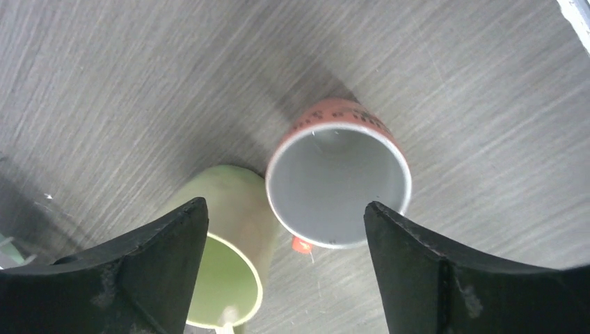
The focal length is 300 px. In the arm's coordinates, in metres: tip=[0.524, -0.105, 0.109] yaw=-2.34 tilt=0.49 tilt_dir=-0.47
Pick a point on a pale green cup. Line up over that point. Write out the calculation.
Pale green cup: at (242, 232)
Going straight down, the gripper lands at: (287, 200)
Error right in the picture: about -0.029 m
Error up in the picture: about -0.029 m
Picture right, in the arm's axes = (cos(yaw), sin(yaw)) = (cos(-2.34), sin(-2.34)) = (-0.696, -0.718)
Picture up, in the arm's axes = (-sin(yaw), cos(yaw)) = (0.718, -0.696)
Move = error right * picture right + error up * picture up = -0.029 * (-0.696, -0.718) + (-0.029) * (0.718, -0.696) = (-0.001, 0.041) m
Target = tip + move = (0.524, -0.105) + (-0.001, 0.041) = (0.523, -0.064) m
Distance to move = sqrt((-0.001)^2 + 0.041^2) = 0.041 m
Already lined up (within 0.02 m)? 0.041 >= 0.02, so no
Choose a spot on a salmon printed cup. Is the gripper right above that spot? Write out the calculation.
Salmon printed cup: at (339, 168)
Going straight down, the gripper lands at: (287, 200)
Error right in the picture: about 0.026 m
Error up in the picture: about -0.010 m (as if seen from straight overhead; perspective puts the point's pixel above the landing spot)
Picture right, in the arm's axes = (cos(yaw), sin(yaw)) = (cos(-2.34), sin(-2.34)) = (-0.696, -0.718)
Picture up, in the arm's axes = (-sin(yaw), cos(yaw)) = (0.718, -0.696)
Move = error right * picture right + error up * picture up = 0.026 * (-0.696, -0.718) + (-0.010) * (0.718, -0.696) = (-0.025, -0.012) m
Target = tip + move = (0.524, -0.105) + (-0.025, -0.012) = (0.499, -0.117) m
Distance to move = sqrt((-0.025)^2 + (-0.012)^2) = 0.028 m
Lined up (within 0.02 m)? 0.028 >= 0.02, so no
